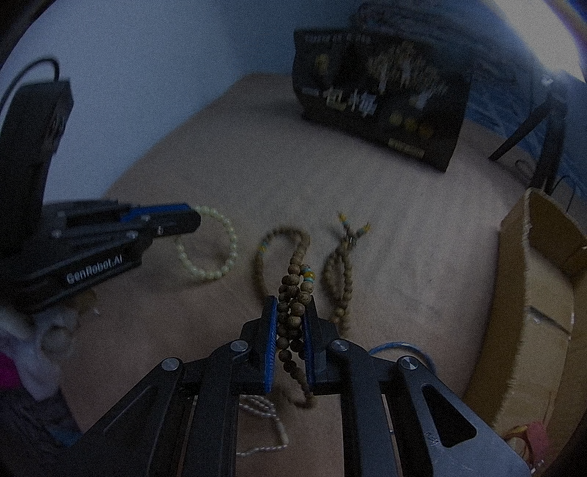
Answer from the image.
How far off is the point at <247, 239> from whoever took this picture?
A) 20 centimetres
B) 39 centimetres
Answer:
A)
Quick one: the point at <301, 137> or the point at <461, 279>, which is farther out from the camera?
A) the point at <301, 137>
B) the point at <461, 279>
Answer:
A)
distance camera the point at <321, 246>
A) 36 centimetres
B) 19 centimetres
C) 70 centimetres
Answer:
B)
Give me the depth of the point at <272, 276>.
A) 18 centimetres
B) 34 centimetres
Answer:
A)
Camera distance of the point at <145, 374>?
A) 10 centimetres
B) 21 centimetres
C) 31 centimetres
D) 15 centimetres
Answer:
D)
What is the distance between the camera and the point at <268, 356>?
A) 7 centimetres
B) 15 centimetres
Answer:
A)
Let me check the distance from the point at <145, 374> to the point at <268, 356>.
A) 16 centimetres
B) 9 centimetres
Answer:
A)
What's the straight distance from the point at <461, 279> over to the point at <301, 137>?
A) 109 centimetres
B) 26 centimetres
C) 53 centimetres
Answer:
B)
